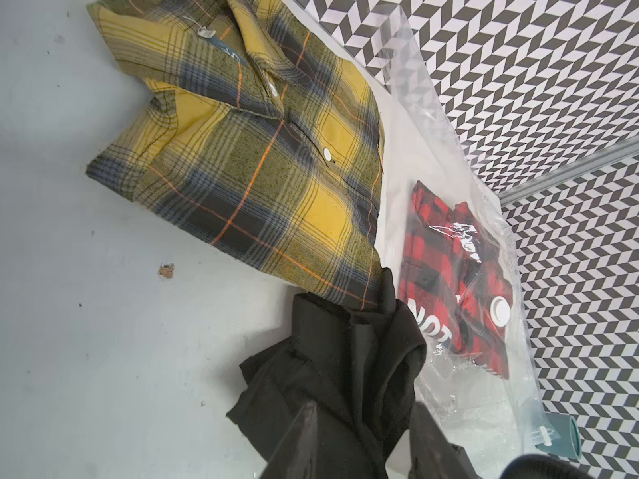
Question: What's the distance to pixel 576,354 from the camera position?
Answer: Somewhere near 60.8 cm.

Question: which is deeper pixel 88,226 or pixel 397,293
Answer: It's pixel 397,293.

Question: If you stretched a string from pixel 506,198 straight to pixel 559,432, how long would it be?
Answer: It comes to 57.9 cm.

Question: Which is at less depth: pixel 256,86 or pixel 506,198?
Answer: It's pixel 256,86.

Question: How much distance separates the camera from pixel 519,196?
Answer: About 76.8 cm.

